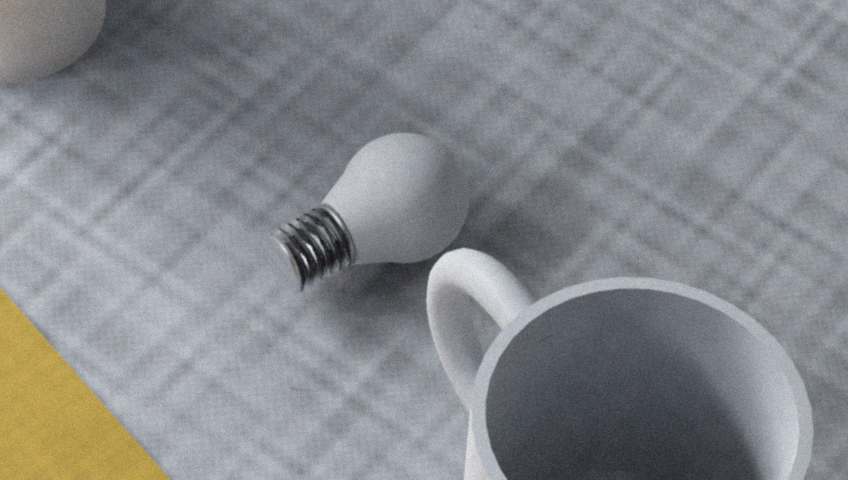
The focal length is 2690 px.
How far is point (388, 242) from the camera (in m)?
0.658
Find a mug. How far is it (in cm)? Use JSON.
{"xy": [616, 380], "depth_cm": 60.8}
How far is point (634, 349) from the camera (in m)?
0.598
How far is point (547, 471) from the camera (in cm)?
63.4
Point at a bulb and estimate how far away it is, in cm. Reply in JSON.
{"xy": [375, 212], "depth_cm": 65.5}
